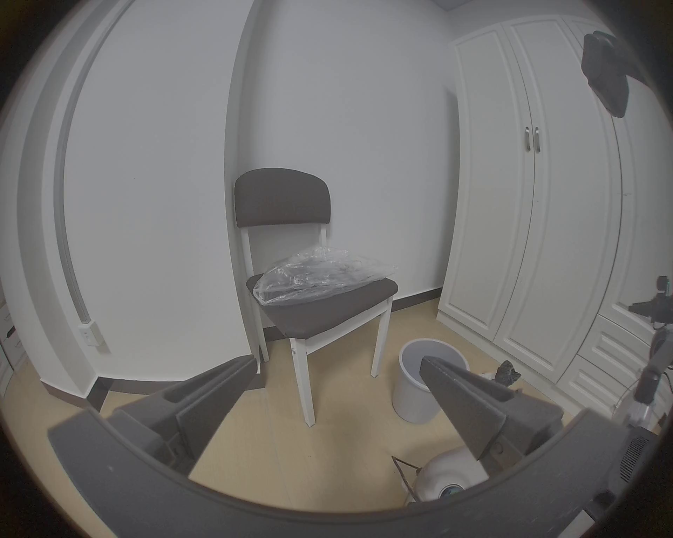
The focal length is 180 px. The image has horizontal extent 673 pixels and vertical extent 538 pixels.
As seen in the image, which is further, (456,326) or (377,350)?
(456,326)

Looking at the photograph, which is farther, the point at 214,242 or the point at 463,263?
the point at 463,263

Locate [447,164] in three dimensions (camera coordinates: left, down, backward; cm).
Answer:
(-73.9, -70.2, -99.0)

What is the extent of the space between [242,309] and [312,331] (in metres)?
0.32

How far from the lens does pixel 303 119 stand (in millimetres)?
621

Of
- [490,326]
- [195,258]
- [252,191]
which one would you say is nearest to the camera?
[195,258]

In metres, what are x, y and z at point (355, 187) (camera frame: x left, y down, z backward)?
(-0.090, -0.387, -0.813)

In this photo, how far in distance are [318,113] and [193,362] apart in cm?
110.0

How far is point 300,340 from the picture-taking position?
361 mm

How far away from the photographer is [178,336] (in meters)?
0.45

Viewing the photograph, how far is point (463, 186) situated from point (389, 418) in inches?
43.61

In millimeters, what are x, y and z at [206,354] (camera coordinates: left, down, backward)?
(444, 293, -505)

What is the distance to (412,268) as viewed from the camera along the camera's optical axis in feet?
3.73

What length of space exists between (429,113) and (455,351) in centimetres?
129.0

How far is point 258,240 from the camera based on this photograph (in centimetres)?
71.1

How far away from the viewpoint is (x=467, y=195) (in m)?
0.78

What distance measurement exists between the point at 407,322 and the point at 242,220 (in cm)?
104.3

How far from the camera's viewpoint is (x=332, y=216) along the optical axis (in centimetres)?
81.9

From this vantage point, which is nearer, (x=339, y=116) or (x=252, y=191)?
(x=252, y=191)

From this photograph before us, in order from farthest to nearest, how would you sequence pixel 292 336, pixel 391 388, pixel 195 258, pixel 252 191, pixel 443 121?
1. pixel 443 121
2. pixel 391 388
3. pixel 252 191
4. pixel 195 258
5. pixel 292 336

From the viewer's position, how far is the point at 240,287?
0.54 m

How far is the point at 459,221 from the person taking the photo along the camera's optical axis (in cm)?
84.8

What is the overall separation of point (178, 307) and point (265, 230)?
43.3 centimetres
